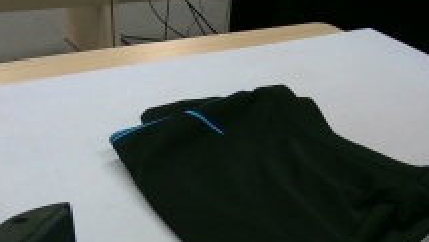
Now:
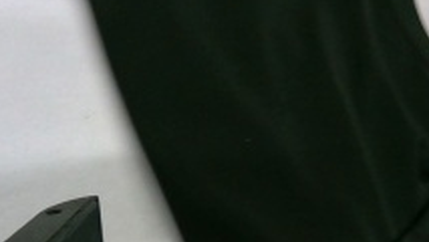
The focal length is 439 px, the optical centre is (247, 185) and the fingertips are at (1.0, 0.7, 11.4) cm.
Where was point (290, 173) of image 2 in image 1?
[269, 233]
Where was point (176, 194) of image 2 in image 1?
out of view
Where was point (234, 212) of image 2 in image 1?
out of view
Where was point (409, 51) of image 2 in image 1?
[330, 151]
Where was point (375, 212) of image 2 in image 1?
[325, 232]
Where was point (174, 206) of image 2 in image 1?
out of view
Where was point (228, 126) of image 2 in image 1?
[228, 224]
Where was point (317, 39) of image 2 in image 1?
[268, 172]
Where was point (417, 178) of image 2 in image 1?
[351, 208]
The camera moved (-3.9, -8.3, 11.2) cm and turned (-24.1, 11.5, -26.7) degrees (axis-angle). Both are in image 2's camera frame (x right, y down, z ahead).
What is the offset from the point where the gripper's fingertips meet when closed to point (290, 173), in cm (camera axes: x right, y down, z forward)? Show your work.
In image 1: (269, 233)
Lens distortion: small
Corrected for the turn = (269, 233) rotated by (24.1, -11.5, 26.7) degrees = (201, 33)
Shift in y = 33 − 173 = -140 px
Pixels from centre = 33 − 185 = -152 px
Depth = (focal length × move down − pixels from centre × move ahead) ÷ shift = (439 × (-8.3) − (-152) × 11.2) ÷ (-140) = (-3643.7 − (-1702.4)) ÷ (-140) = -1941.3 ÷ (-140) = 13.9 cm
Right of the camera = (x − centre x) × depth ÷ focal length = (290 − 247) × 13.9 ÷ 439 = 1.4 cm
Down from the camera = (y − centre y) × depth ÷ focal length = (173 − 185) × 13.9 ÷ 439 = -0.4 cm
From the fingertips = (right, down, depth) − fingertips = (1.4, -0.4, 13.9) − (1.0, 0.7, 11.4) = (0.4, -1.1, 2.5) cm
Between the fingers? no
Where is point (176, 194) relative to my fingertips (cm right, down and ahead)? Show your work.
In image 1: out of view, so can't triangulate
Depth by eye ≈ 13.2 cm
Right of the camera = (x − centre x) × depth ÷ focal length = (176 − 247) × 13.2 ÷ 439 = -2.1 cm
Down from the camera = (y − centre y) × depth ÷ focal length = (194 − 185) × 13.2 ÷ 439 = 0.3 cm
From the fingertips = (right, down, depth) − fingertips = (-2.1, 0.3, 13.2) − (1.0, 0.7, 11.4) = (-3.1, -0.4, 1.8) cm
Between the fingers? no
